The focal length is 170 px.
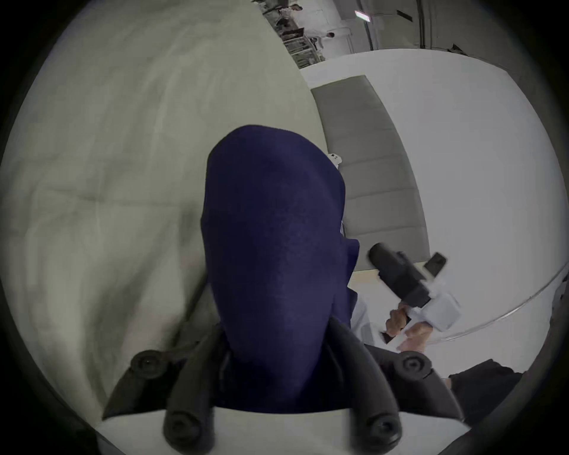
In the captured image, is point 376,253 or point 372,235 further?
point 372,235

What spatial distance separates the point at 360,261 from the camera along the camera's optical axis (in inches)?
26.66

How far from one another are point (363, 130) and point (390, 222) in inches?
18.46

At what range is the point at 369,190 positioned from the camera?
67.2 cm

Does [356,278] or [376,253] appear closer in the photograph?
[376,253]

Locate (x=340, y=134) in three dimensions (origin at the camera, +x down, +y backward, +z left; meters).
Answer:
(-0.477, -0.745, -0.282)

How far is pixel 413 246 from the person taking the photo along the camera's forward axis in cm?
57.8

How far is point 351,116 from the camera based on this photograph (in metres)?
0.719

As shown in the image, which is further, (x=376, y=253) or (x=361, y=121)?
(x=361, y=121)

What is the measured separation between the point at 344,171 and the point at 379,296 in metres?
0.594

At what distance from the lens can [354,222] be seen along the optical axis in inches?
27.55

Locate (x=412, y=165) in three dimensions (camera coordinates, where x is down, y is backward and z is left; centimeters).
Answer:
(-30.3, -62.2, -61.6)

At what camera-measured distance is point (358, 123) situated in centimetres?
70.0

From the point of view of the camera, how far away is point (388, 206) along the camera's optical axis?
25.05 inches

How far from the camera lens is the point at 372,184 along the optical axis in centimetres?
66.7

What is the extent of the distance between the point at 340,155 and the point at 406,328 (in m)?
0.753

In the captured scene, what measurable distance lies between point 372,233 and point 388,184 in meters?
0.227

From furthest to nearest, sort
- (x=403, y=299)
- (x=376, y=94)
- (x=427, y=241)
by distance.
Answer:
(x=376, y=94) > (x=427, y=241) > (x=403, y=299)

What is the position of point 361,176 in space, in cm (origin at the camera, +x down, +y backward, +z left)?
(-23.3, -69.0, -34.8)

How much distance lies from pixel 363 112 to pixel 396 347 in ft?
3.228

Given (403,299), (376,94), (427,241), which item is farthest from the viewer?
(376,94)

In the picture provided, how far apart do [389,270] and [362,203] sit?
0.546 metres

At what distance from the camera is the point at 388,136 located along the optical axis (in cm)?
63.3
